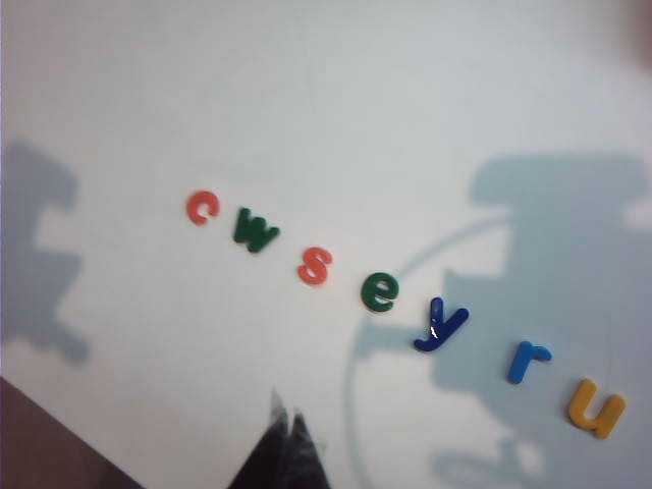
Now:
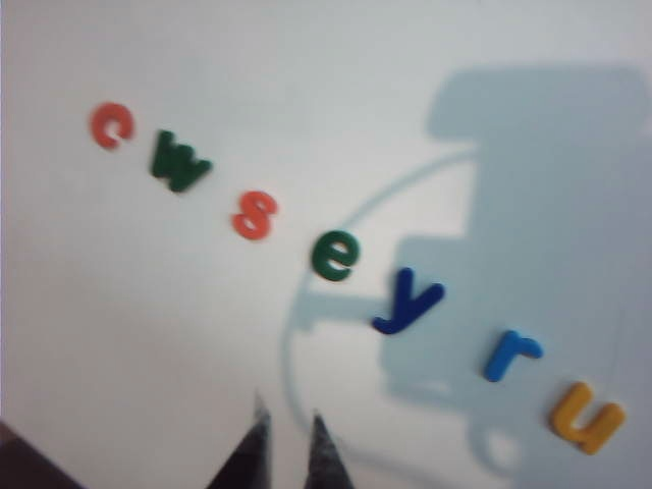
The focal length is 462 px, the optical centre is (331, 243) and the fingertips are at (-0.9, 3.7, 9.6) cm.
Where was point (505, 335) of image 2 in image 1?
[521, 345]
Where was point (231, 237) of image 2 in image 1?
[296, 285]
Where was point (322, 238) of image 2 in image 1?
[368, 279]
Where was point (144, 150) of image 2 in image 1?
[227, 223]
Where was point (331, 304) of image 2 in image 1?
[382, 333]
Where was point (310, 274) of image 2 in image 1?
[361, 308]
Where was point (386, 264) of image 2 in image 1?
[421, 296]
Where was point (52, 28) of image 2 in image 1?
[155, 139]
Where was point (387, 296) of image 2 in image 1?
[423, 321]
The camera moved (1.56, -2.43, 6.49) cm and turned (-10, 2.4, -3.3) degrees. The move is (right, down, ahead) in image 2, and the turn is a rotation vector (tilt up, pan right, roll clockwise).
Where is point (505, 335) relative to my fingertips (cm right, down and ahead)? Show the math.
Same point in image 1: (521, 345)
Lens distortion: small
With the camera's turn undone = (521, 345) rotated by (10, -2.4, 3.3) degrees = (491, 272)
Parallax in y = 272 − 335 = -63 px
Pixels from centre = 272 − 243 = 29 px
Depth = (focal length × move down − pixels from centre × move ahead) / parallax = (462 × (-2.43) − 29 × 6.49) / (-63) = (-1122.66 − 188.21) / (-63) = -1310.87 / (-63) = 20.8 cm
Right of the camera = (x − centre x) × depth / focal length = (505 − 331) × 20.8 / 462 = 7.8 cm
Down from the camera = (y − centre y) × depth / focal length = (335 − 243) × 20.8 / 462 = 4.1 cm
From the fingertips = (right, down, depth) − fingertips = (7.8, 4.1, 20.8) − (-0.9, 3.7, 9.6) = (8.7, 0.4, 11.2) cm
If I closed now, would that point be between the fingertips? no
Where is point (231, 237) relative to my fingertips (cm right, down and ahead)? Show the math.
Same point in image 1: (296, 285)
Lens distortion: small
With the camera's turn undone = (296, 285) rotated by (10, -2.4, 3.3) degrees = (276, 202)
Parallax in x = 276 − 231 = 45 px
Pixels from centre = 276 − 331 = -55 px
Depth = (focal length × move right − pixels from centre × move ahead) / parallax = (462 × 1.56 − (-55) × 6.49) / 45 = (720.72 − (-356.95)) / 45 = 1077.67 / 45 = 23.9 cm
Right of the camera = (x − centre x) × depth / focal length = (231 − 331) × 23.9 / 462 = -5.2 cm
Down from the camera = (y − centre y) × depth / focal length = (237 − 243) × 23.9 / 462 = -0.3 cm
From the fingertips = (right, down, depth) − fingertips = (-5.2, -0.3, 23.9) − (-0.9, 3.7, 9.6) = (-4.3, -4.0, 14.3) cm
If I closed now, would that point be between the fingertips? no
